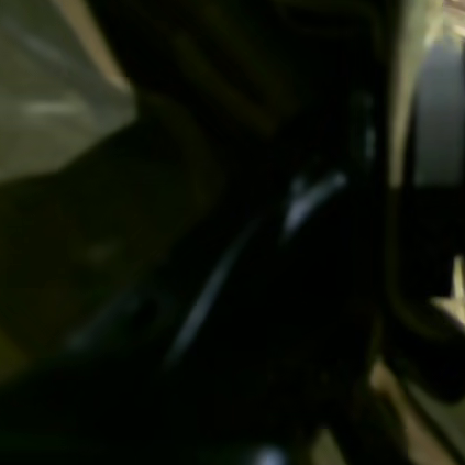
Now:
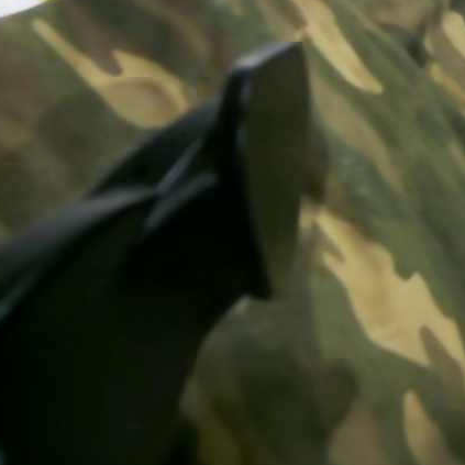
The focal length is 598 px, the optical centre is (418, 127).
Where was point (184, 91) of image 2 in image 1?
out of view
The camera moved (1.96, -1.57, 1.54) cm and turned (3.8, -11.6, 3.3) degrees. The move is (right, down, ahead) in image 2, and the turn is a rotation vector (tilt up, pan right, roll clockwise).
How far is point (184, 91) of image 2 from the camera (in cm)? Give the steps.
In image 1: out of view, so can't triangulate
Depth ≈ 16.7 cm
